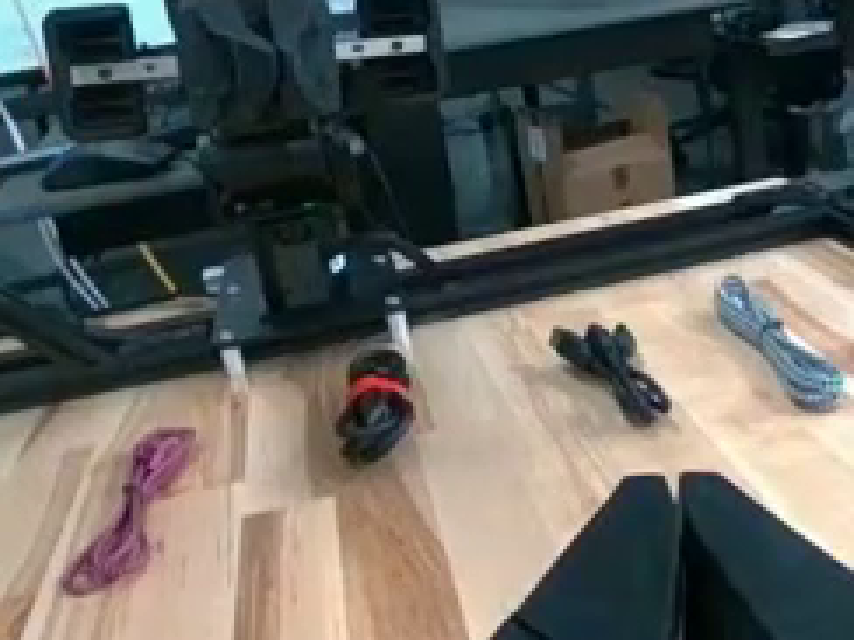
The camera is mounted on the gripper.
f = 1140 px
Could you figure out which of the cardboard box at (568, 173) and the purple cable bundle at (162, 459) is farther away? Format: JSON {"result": "cardboard box"}
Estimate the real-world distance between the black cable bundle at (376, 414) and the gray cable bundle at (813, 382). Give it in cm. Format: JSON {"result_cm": 21.7}
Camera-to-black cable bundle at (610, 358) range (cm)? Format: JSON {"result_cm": 61.2}
